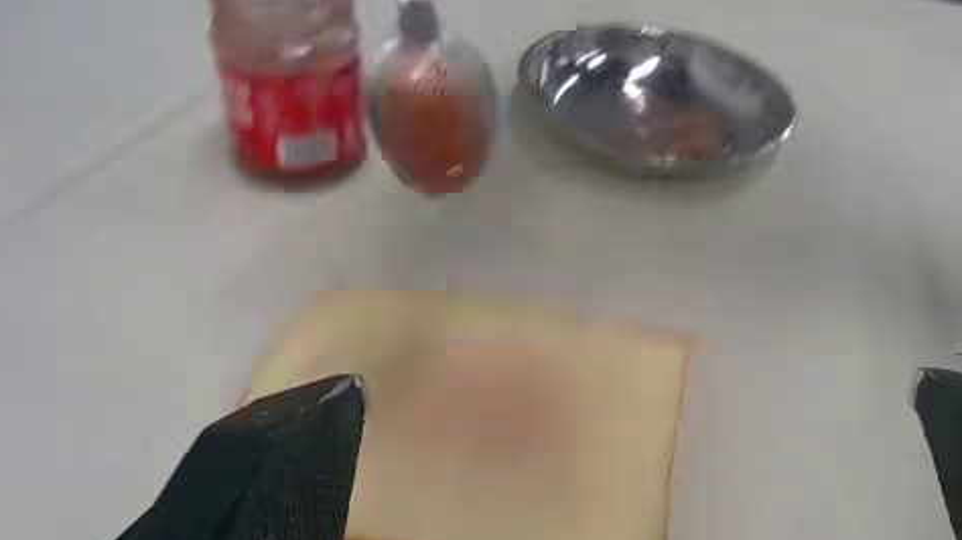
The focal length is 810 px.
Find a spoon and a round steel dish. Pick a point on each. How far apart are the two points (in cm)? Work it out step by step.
Spoon: at (435, 100), depth ≈ 17.2 cm
Round steel dish: at (660, 100), depth ≈ 42.2 cm
Gap in the image plane ≈ 10.4 cm
Depth gap = 42.2 - 17.2 = 25.0 cm
Distance = sqrt(gap in the image plane^2 + depth gap^2) = sqrt(10.4^2 + 25.0^2) = 27.1 cm
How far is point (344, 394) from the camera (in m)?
0.09
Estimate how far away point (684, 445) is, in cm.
26.1
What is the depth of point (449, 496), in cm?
22.7
